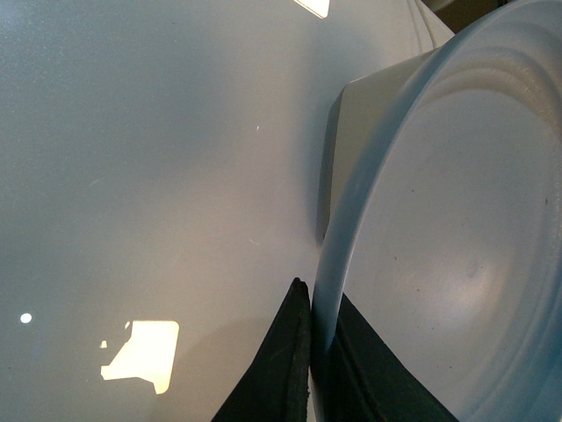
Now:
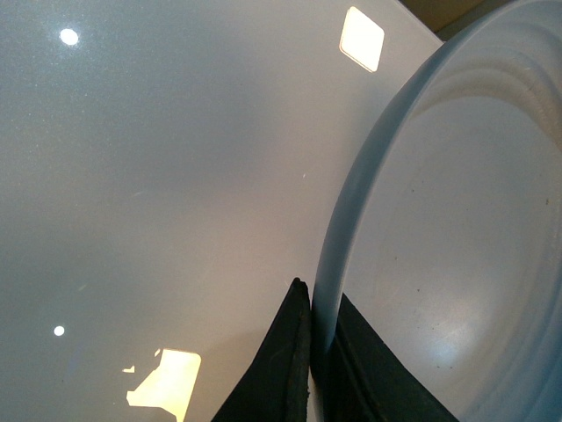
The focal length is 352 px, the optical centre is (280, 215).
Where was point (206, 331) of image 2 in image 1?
[177, 298]
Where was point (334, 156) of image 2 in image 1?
[290, 108]
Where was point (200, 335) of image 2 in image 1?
[171, 302]
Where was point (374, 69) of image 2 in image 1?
[324, 14]
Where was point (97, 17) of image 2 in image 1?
out of view
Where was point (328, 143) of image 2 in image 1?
[283, 95]
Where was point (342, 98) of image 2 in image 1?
[292, 46]
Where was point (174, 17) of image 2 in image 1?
out of view
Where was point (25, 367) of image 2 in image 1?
out of view
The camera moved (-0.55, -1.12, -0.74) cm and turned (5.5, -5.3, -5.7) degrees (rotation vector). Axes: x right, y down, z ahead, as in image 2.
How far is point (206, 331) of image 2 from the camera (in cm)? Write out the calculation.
Match in image 1: (177, 298)
Lens distortion: small
Without the rotation = (177, 298) rotated by (-5.5, 5.3, 5.7) degrees = (200, 323)
Disparity in y = 323 − 331 = -8 px, too small to triangulate
Depth by eye ≈ 36.4 cm
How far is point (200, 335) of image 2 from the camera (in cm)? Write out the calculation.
Match in image 1: (171, 302)
Lens distortion: small
Without the rotation = (171, 302) rotated by (-5.5, 5.3, 5.7) degrees = (194, 326)
Disparity in y = 326 − 335 = -9 px, too small to triangulate
Depth by eye ≈ 36.1 cm
